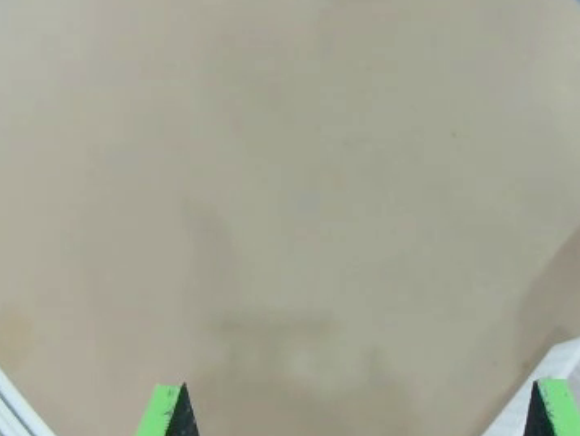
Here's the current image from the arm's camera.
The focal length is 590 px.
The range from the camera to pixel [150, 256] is 44 cm.
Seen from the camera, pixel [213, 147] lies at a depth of 46 cm.
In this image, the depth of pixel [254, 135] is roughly 46 cm.
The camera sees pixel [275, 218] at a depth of 44 cm.
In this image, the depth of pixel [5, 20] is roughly 48 cm.
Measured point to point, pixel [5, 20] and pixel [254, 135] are 26 cm apart.
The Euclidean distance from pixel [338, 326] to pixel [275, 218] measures 9 cm.
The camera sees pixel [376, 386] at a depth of 42 cm.
